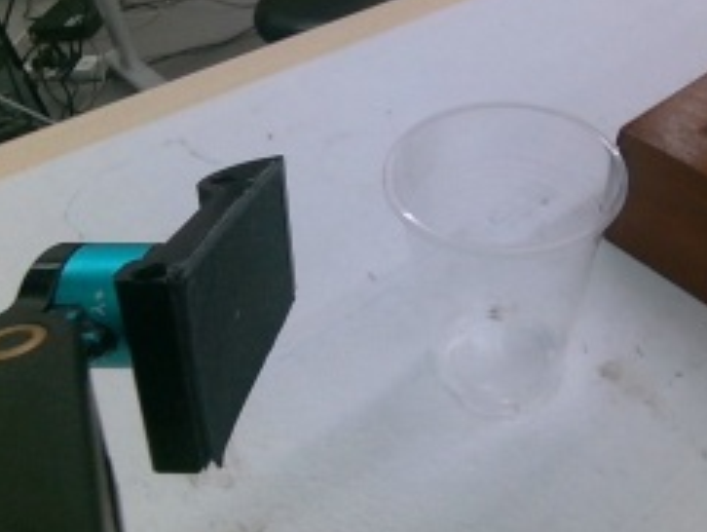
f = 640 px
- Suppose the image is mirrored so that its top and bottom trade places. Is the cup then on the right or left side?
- right
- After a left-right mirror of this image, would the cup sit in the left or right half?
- left
